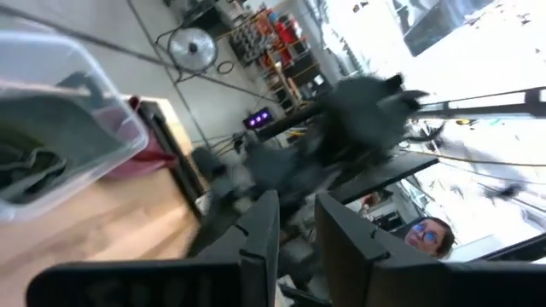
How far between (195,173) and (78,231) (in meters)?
0.382

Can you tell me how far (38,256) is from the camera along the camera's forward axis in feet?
1.189

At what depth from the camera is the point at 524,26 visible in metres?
2.205

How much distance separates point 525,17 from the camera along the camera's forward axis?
2159mm

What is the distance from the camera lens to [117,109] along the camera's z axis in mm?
445

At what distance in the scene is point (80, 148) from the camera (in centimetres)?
38.8

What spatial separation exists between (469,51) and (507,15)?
548mm

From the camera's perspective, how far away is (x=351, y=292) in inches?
2.77

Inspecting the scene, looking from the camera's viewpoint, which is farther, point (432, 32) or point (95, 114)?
point (432, 32)

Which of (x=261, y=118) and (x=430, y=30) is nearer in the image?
(x=430, y=30)

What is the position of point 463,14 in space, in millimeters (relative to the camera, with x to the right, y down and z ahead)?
(1686, -1265, 2447)

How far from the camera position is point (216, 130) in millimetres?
3309

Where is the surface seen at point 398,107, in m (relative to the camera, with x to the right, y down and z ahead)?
(0.098, -0.038, 0.219)

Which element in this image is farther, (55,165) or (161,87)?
(161,87)

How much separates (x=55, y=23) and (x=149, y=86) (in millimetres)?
789

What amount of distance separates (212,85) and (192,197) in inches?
134.74

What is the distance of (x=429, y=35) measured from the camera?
122.89 inches
